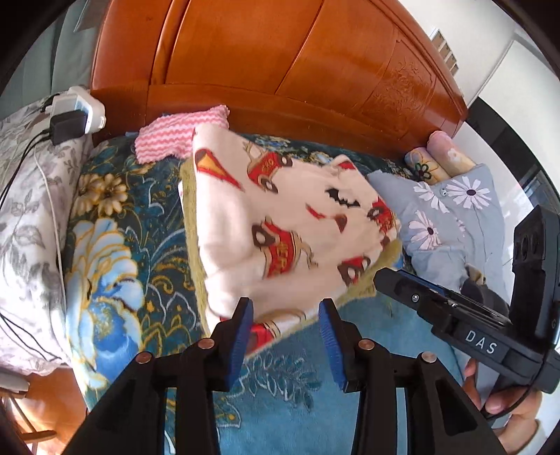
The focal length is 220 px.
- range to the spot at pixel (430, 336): 368 mm.
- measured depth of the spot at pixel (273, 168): 233 mm.
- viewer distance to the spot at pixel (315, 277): 157 mm.
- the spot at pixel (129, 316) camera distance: 185 mm.
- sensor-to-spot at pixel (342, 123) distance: 593 mm.
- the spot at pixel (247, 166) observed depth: 191 mm.
